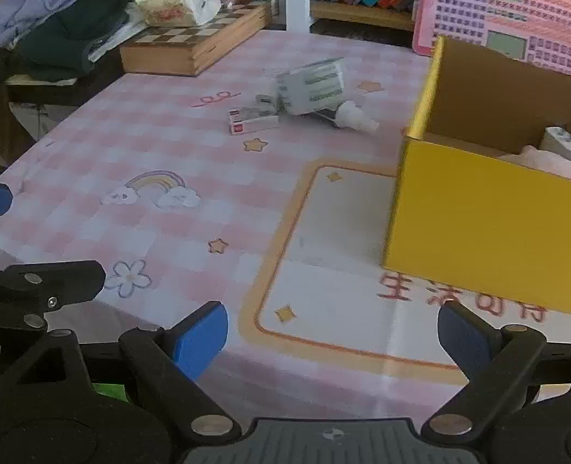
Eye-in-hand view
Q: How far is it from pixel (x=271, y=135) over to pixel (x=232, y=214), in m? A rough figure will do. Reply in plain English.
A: Straight line: 0.13 m.
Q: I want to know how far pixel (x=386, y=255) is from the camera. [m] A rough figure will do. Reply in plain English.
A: Depth: 0.30 m.
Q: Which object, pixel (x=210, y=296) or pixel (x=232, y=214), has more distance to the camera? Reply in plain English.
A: Pixel (x=232, y=214) is more distant.
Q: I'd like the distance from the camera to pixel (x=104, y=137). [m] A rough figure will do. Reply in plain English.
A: Somewhere near 0.46 m.
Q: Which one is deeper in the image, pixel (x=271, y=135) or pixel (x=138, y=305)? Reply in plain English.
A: Pixel (x=271, y=135) is farther.
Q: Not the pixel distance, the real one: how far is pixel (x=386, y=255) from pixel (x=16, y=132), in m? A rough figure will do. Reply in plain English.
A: It comes to 0.77 m.
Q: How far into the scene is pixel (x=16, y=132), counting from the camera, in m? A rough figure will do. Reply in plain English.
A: Roughly 0.68 m from the viewpoint.
